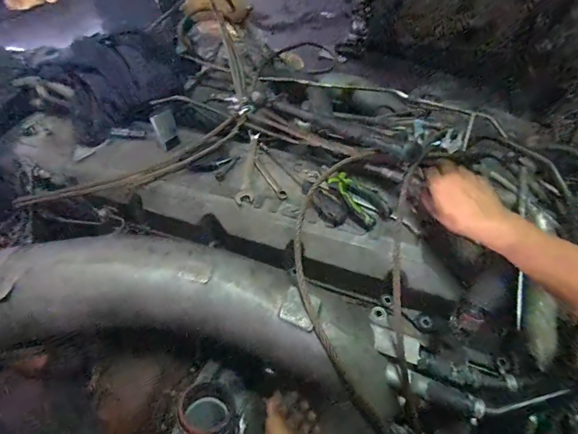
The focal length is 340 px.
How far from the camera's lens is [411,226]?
560 mm

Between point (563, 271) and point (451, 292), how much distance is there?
156 millimetres

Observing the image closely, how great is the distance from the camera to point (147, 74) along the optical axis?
759mm

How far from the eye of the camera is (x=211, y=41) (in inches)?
31.12

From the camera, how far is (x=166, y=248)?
0.485 meters

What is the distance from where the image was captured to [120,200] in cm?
66.4

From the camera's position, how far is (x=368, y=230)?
558mm

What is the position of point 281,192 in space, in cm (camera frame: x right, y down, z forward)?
(-1.6, -4.4, 61.1)

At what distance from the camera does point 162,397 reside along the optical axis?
0.505m

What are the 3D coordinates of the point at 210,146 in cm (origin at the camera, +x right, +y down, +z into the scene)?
(-16.6, -14.7, 69.9)

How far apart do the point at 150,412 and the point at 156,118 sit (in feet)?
1.694

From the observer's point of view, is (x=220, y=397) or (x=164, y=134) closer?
(x=220, y=397)

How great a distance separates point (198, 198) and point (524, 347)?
1.890 ft

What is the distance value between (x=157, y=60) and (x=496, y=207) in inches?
29.22

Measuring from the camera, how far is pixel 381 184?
59.0cm

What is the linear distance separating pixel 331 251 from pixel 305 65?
0.629 meters

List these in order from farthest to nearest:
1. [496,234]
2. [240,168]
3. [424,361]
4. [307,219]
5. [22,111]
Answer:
1. [22,111]
2. [240,168]
3. [307,219]
4. [424,361]
5. [496,234]

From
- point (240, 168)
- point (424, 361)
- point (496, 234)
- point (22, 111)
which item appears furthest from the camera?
point (22, 111)

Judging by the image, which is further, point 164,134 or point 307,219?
point 164,134

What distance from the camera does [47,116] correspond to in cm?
75.2

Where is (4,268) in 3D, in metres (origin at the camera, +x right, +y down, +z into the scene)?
(-0.377, 0.068, 0.428)

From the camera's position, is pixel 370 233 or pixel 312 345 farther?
pixel 370 233

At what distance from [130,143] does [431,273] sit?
2.080 feet
